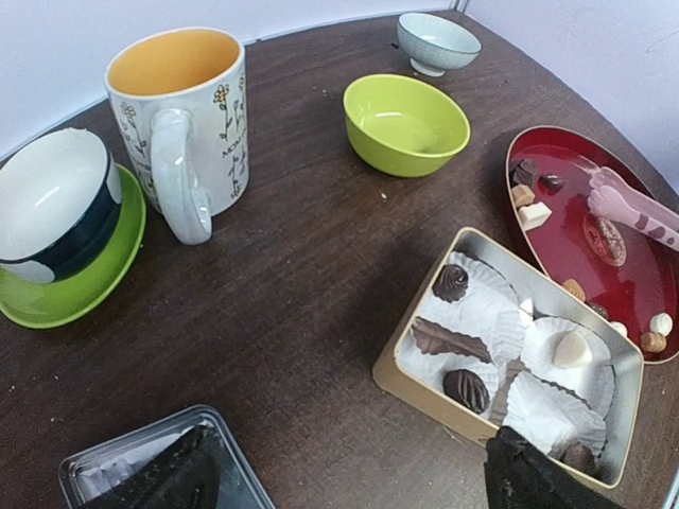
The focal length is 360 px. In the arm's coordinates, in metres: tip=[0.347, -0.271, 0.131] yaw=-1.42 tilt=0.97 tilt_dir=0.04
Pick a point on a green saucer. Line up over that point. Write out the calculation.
Green saucer: at (38, 306)
Where the gripper would land: (320, 452)
Error right in the image ≈ -0.210 m
Error up in the image ≈ 0.068 m
Image right, in the arm's axes = (cos(yaw), sin(yaw)) = (cos(-1.42), sin(-1.42)) = (0.150, -0.989)
Image up, in the arm's axes = (-sin(yaw), cos(yaw)) = (0.989, 0.150)
Move = error right * image right + error up * image up = -0.210 * (0.150, -0.989) + 0.068 * (0.989, 0.150) = (0.036, 0.218) m
Target = tip + move = (0.347, -0.271) + (0.036, 0.218) = (0.383, -0.053) m
Length of the move = sqrt(0.036^2 + 0.218^2) = 0.221 m
Already lined up (within 0.02 m)? 0.221 >= 0.02, so no
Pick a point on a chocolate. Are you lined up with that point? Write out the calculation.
Chocolate: at (463, 386)
Where the gripper would land: (320, 452)
Error right in the image ≈ 0.090 m
Error up in the image ≈ 0.040 m
Image right, in the arm's axes = (cos(yaw), sin(yaw)) = (cos(-1.42), sin(-1.42)) = (0.150, -0.989)
Image up, in the arm's axes = (-sin(yaw), cos(yaw)) = (0.989, 0.150)
Move = error right * image right + error up * image up = 0.090 * (0.150, -0.989) + 0.040 * (0.989, 0.150) = (0.053, -0.083) m
Target = tip + move = (0.347, -0.271) + (0.053, -0.083) = (0.400, -0.354) m
Length of the move = sqrt(0.053^2 + (-0.083)^2) = 0.098 m
Lined up (within 0.02 m)? 0.098 >= 0.02, so no
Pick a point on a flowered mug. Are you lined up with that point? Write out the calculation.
Flowered mug: at (175, 84)
Where the gripper would land: (320, 452)
Error right in the image ≈ -0.120 m
Error up in the image ≈ 0.213 m
Image right, in the arm's axes = (cos(yaw), sin(yaw)) = (cos(-1.42), sin(-1.42)) = (0.150, -0.989)
Image up, in the arm's axes = (-sin(yaw), cos(yaw)) = (0.989, 0.150)
Move = error right * image right + error up * image up = -0.120 * (0.150, -0.989) + 0.213 * (0.989, 0.150) = (0.193, 0.151) m
Target = tip + move = (0.347, -0.271) + (0.193, 0.151) = (0.540, -0.120) m
Length of the move = sqrt(0.193^2 + 0.151^2) = 0.245 m
Lined up (within 0.02 m)? 0.245 >= 0.02, so no
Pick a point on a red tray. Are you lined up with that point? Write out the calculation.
Red tray: at (634, 291)
Where the gripper would land: (320, 452)
Error right in the image ≈ 0.333 m
Error up in the image ≈ 0.130 m
Image right, in the arm's axes = (cos(yaw), sin(yaw)) = (cos(-1.42), sin(-1.42)) = (0.150, -0.989)
Image up, in the arm's axes = (-sin(yaw), cos(yaw)) = (0.989, 0.150)
Move = error right * image right + error up * image up = 0.333 * (0.150, -0.989) + 0.130 * (0.989, 0.150) = (0.179, -0.310) m
Target = tip + move = (0.347, -0.271) + (0.179, -0.310) = (0.526, -0.581) m
Length of the move = sqrt(0.179^2 + (-0.310)^2) = 0.358 m
Lined up (within 0.02 m)? 0.358 >= 0.02, so no
